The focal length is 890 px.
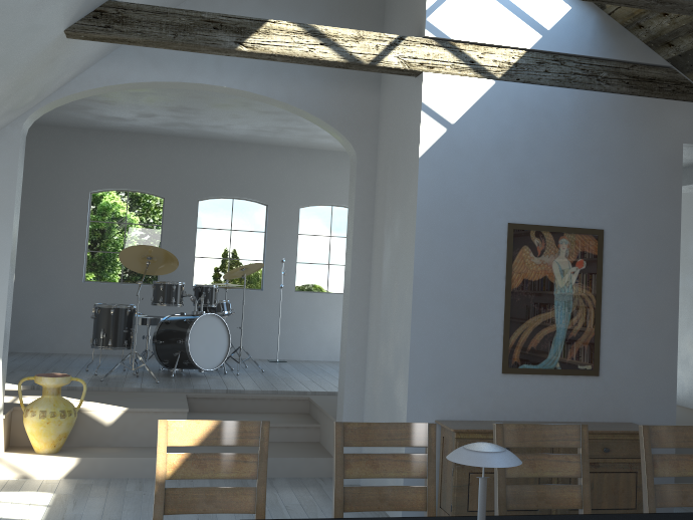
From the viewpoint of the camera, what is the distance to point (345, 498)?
3.88 m

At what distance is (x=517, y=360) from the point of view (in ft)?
20.3

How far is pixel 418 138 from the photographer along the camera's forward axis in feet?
20.0

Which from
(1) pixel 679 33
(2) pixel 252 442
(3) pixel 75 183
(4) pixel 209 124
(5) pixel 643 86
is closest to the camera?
(2) pixel 252 442

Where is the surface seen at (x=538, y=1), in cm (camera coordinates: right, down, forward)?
(138, -186, 626)

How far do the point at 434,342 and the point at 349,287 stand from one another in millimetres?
1395

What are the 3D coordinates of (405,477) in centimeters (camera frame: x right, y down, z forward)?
(26, 96, 398)

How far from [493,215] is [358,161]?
1538 mm

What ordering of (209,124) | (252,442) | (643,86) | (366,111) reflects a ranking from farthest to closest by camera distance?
1. (209,124)
2. (366,111)
3. (643,86)
4. (252,442)

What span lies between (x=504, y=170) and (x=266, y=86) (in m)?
2.13

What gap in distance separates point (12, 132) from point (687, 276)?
6.80m

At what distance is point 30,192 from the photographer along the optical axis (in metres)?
11.7

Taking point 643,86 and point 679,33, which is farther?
point 643,86

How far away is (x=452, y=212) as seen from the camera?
6108 millimetres

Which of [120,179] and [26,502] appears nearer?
[26,502]

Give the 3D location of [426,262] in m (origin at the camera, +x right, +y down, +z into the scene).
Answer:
(0.55, 0.02, 6.07)

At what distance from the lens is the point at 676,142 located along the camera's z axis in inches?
255

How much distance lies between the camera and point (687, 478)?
24.5 ft

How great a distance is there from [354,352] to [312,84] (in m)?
2.20

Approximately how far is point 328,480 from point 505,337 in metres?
2.13

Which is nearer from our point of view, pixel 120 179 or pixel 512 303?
pixel 512 303

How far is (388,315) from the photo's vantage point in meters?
6.66

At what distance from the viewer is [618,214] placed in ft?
20.9
